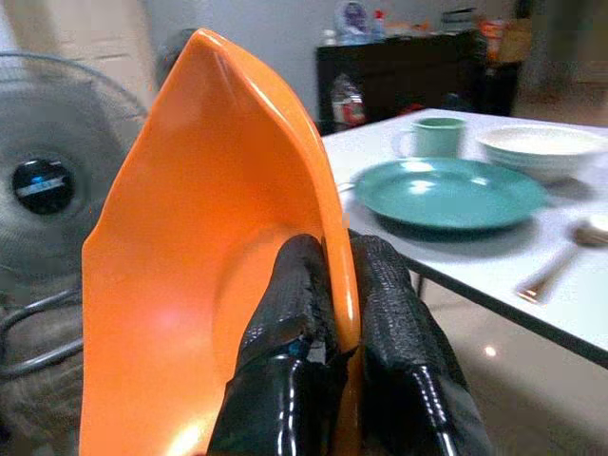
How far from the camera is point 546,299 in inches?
13.90

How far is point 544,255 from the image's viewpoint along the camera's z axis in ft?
1.369

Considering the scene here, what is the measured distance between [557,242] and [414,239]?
0.160m

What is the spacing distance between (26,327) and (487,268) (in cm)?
90.5

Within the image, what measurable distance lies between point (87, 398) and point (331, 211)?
7.14 inches

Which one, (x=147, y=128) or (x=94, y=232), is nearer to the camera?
(x=147, y=128)

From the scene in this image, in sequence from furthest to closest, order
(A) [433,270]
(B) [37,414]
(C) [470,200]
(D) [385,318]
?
(B) [37,414], (C) [470,200], (A) [433,270], (D) [385,318]

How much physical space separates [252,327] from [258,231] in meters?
0.098

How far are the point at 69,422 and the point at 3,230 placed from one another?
0.378 metres

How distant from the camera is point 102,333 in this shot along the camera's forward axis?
7.85 inches

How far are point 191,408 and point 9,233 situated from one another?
0.655 m

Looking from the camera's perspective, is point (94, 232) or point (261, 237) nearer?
point (261, 237)

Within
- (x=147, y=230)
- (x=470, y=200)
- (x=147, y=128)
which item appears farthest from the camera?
(x=470, y=200)

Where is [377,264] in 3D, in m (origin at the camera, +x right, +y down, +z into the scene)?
(0.014, 0.008, 0.074)

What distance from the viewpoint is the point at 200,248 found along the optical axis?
190 millimetres

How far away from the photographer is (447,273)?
40.1cm

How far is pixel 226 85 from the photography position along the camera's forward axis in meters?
0.112

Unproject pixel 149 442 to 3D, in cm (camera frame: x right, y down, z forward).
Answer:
(-7.2, 10.0, 17.7)

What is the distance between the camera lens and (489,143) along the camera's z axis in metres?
0.586

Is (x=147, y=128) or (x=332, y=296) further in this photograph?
(x=147, y=128)

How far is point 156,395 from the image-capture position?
0.615ft

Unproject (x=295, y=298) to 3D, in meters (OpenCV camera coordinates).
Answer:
(-0.001, 0.013, 0.066)

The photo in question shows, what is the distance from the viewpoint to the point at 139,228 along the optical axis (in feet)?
0.645
